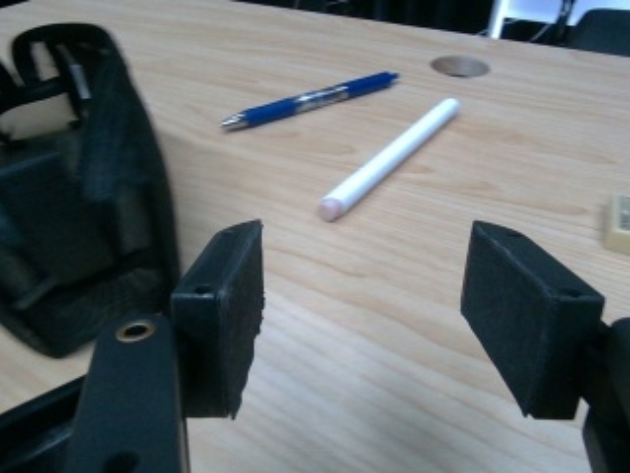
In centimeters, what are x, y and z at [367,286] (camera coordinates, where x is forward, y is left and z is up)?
(18.7, -2.3, -2.2)

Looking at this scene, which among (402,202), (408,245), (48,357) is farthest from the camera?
(402,202)

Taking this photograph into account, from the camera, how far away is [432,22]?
1951 mm

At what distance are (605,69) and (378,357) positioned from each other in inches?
13.61

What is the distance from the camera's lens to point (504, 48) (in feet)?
1.289

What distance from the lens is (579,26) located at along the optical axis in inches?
35.61

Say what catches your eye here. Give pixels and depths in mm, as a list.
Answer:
- stick (388, 160): 242 mm
- pouch (32, 198): 114 mm

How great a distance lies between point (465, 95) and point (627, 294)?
0.195 meters

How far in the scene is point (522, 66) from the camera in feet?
1.193

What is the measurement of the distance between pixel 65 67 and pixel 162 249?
0.596ft

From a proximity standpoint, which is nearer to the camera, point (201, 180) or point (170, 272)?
point (170, 272)

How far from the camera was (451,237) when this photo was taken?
208mm

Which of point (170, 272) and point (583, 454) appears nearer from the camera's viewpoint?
point (583, 454)

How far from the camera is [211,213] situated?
0.226 m

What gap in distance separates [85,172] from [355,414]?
4.82 inches

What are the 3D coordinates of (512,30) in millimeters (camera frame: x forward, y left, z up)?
(1689, -794, 825)

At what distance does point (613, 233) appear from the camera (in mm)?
194

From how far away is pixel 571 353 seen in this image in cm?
7.2
